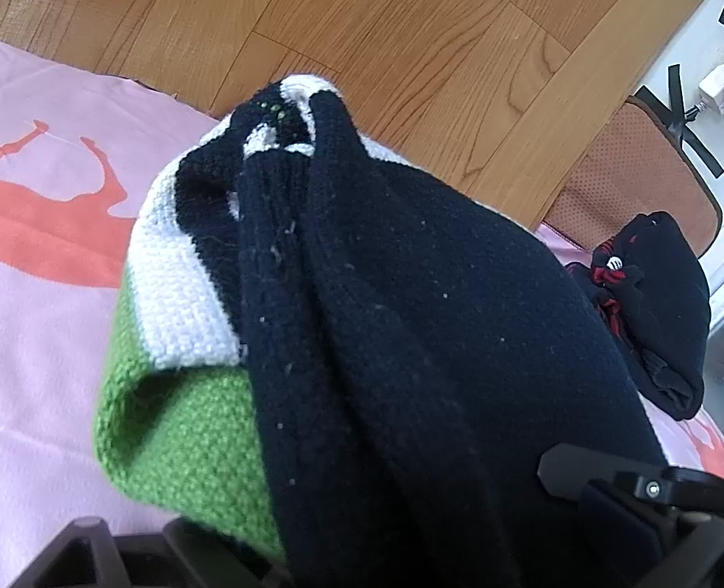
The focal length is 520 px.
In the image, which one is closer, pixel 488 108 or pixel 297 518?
pixel 297 518

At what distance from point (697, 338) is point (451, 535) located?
0.516 metres

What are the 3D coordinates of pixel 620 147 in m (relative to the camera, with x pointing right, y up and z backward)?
(0.288, 0.178, -0.544)

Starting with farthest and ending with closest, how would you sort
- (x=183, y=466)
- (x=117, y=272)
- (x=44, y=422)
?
(x=117, y=272) > (x=44, y=422) > (x=183, y=466)

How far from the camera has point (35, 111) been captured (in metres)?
0.256

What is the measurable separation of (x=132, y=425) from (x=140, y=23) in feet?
1.263

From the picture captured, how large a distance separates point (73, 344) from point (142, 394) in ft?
0.238

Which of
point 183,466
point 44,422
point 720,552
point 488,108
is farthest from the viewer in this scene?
point 488,108

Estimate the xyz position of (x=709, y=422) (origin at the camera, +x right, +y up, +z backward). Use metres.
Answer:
(0.438, -0.154, -0.553)

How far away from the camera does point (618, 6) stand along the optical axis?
43.3cm

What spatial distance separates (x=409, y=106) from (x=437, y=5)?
0.333ft

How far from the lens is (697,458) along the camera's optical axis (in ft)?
1.347

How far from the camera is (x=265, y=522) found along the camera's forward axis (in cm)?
8.7

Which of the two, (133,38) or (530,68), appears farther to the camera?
(530,68)

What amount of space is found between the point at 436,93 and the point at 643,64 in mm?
245

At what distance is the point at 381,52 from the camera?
0.432 metres

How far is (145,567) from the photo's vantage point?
0.083 m

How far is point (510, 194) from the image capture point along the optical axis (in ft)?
1.822

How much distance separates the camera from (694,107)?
53.5 cm

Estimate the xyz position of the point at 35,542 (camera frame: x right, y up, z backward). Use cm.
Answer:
(-8.1, -5.4, -9.8)

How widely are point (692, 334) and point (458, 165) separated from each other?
0.302 m

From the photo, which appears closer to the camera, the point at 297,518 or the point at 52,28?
the point at 297,518

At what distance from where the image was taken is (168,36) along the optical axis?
1.228ft
